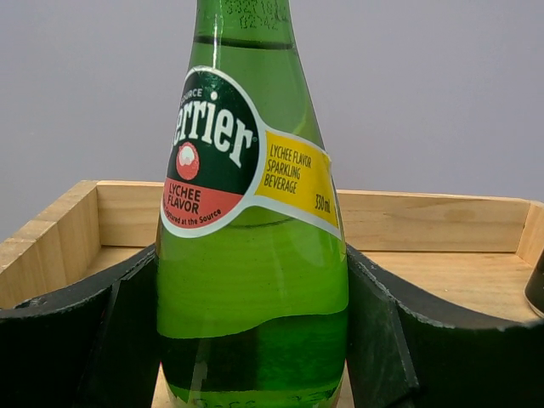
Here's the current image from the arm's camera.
Of the point at (108, 277) and the point at (140, 206), the more remote from the camera is the point at (140, 206).
The point at (48, 305) sits 2.9 in from the camera.
The point at (175, 48) is farther from the camera than the point at (309, 118) by 10.8 in.
